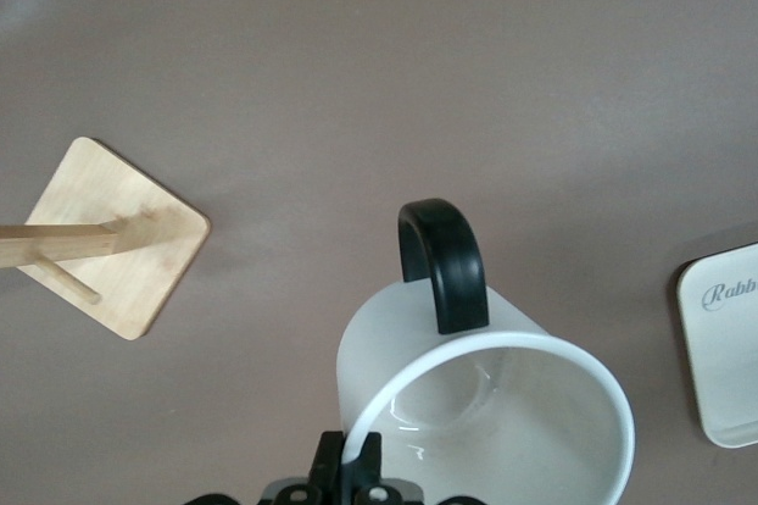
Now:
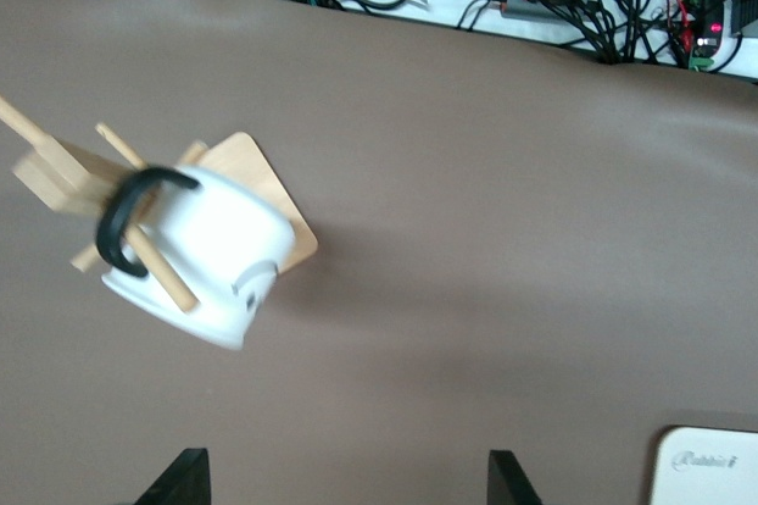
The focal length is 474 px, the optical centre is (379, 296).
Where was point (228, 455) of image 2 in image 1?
[217, 466]
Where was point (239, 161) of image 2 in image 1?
[90, 169]
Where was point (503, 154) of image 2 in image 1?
[365, 33]
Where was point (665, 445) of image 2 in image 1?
[684, 290]
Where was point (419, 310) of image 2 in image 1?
[345, 247]
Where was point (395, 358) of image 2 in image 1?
[340, 307]
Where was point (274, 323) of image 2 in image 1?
[203, 321]
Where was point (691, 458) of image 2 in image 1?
[724, 290]
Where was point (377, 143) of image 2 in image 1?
[222, 85]
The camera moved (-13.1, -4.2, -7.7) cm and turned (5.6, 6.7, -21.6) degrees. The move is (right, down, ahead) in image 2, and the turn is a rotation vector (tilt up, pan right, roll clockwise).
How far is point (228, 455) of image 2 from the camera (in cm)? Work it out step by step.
Same point in image 1: (217, 466)
Lens distortion: small
Without the rotation = (217, 466) rotated by (-5.6, -6.7, 21.6) degrees = (80, 440)
Shift in x = 80 - 228 = -148 px
Pixels from centre = 80 - 379 = -299 px
Depth = (focal length × move right - pixels from centre × move ahead) / shift = (474 × (-13.1) - (-299) × (-7.7)) / (-148) = (-6209.4 - 2302.3) / (-148) = -8511.7 / (-148) = 57.5 cm
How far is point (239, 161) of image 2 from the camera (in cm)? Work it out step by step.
Same point in image 1: (90, 169)
Lens distortion: small
Without the rotation = (90, 169) rotated by (-5.6, -6.7, 21.6) degrees = (84, 98)
Shift in x = 84 - 239 = -155 px
Pixels from centre = 84 - 379 = -295 px
Depth = (focal length × move right - pixels from centre × move ahead) / shift = (474 × (-13.1) - (-295) × (-7.7)) / (-155) = (-6209.4 - 2271.5) / (-155) = -8480.9 / (-155) = 54.7 cm
